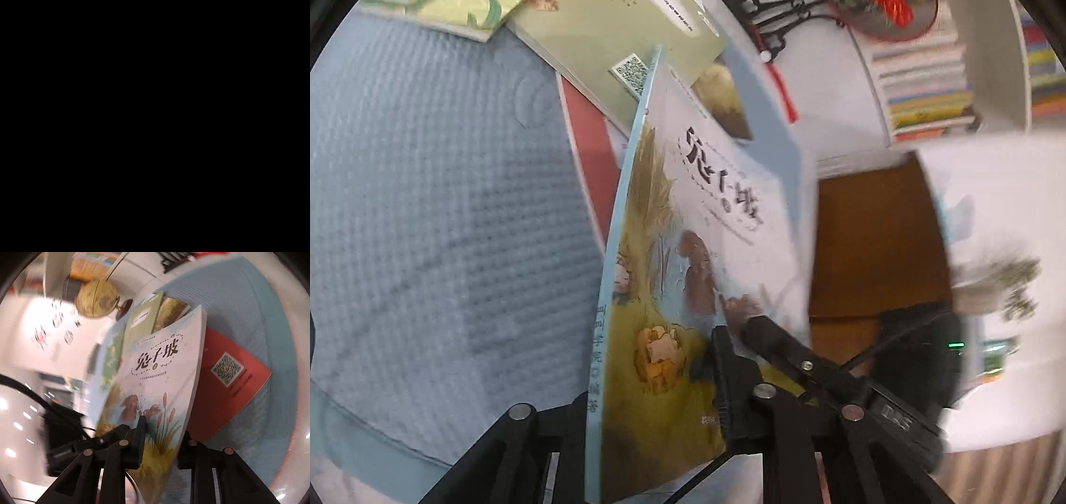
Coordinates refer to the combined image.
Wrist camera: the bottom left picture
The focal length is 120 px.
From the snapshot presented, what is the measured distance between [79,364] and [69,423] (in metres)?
1.696

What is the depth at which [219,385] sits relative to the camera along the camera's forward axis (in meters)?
0.115

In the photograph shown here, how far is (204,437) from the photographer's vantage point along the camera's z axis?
11.8 cm

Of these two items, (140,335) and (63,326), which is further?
(63,326)

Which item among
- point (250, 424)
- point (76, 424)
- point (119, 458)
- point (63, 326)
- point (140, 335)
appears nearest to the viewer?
point (119, 458)

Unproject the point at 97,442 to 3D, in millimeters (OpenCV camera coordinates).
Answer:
(-67, 63, 117)

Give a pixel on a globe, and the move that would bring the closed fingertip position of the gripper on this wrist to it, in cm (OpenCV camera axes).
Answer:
(96, 300), offset (-23.1, -38.0, 20.0)

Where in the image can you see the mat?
(242, 300)

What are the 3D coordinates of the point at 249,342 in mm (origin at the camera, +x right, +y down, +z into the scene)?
(100, -49, 91)

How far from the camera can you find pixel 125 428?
133 mm

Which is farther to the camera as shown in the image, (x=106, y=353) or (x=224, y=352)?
(x=106, y=353)

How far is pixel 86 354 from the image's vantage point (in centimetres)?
152.1

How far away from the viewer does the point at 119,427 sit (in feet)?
0.439

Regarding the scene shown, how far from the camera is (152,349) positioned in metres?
0.168

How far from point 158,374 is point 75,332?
1901 millimetres

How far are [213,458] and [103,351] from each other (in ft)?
1.977

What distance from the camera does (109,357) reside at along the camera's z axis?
1.359ft

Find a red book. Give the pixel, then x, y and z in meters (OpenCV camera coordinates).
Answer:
(229,378), at (0.076, -0.011, 0.107)

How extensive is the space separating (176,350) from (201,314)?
2.21 inches

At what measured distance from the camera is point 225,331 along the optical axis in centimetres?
11.2
